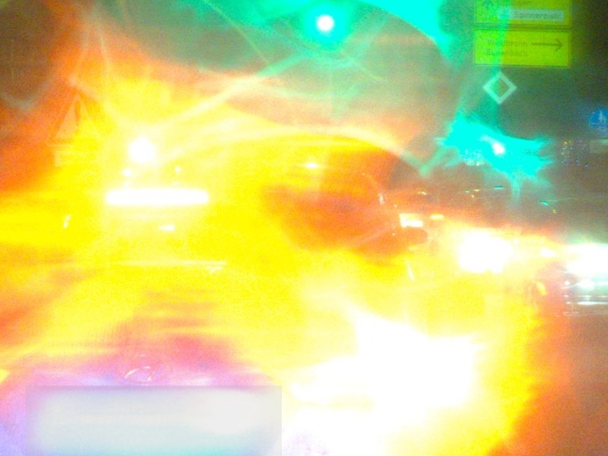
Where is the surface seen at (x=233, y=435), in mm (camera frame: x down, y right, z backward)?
(526, -179, -5457)

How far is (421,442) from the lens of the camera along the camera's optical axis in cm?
555

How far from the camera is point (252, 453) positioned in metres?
5.47

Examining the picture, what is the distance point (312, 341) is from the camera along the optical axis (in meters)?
5.49

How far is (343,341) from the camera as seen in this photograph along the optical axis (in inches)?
217

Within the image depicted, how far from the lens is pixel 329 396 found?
18.2ft

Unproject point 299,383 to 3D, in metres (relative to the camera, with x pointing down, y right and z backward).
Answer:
(0.40, -0.01, -5.49)

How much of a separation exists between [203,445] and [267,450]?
6.4 inches

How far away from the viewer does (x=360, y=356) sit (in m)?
5.57

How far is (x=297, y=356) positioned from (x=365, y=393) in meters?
0.21

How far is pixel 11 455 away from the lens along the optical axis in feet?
18.1

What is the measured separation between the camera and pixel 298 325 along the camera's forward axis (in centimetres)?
549

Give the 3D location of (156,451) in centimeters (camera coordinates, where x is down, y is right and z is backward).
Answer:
(57, -38, -548)

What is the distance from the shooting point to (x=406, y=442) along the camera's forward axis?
18.2 feet
